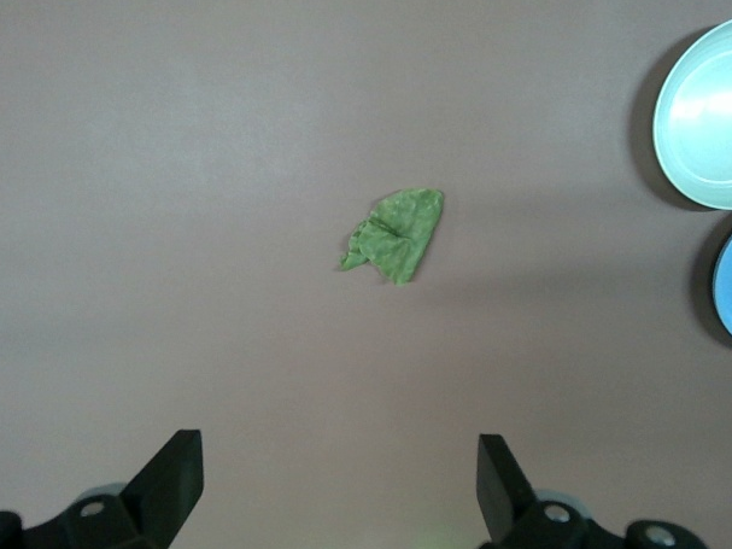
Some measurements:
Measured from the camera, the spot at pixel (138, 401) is sixty-two centimetres away.
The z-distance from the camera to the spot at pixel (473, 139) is fifty-three centimetres.
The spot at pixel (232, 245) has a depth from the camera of fifty-seven centimetres.
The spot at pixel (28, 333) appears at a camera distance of sixty centimetres.
